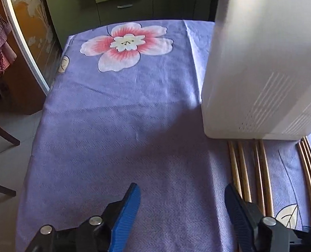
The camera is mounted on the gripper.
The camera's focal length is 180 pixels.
**What's the camera's distance to the white plastic utensil holder near (x=283, y=65)?**
8.1 cm.

**How far away does the purple flowered tablecloth near (x=132, y=133) sit from the point where this was shot?**
17.9 cm.

**Give me the direct distance from the white plastic utensil holder near (x=283, y=65) to the purple flowered tablecloth near (x=132, y=133).**
14.7 cm.

**Find the distance between pixel (x=130, y=54) and the camera.**
25.9 cm.

**Let me know the depth of pixel (x=266, y=165).**
14.7 cm.

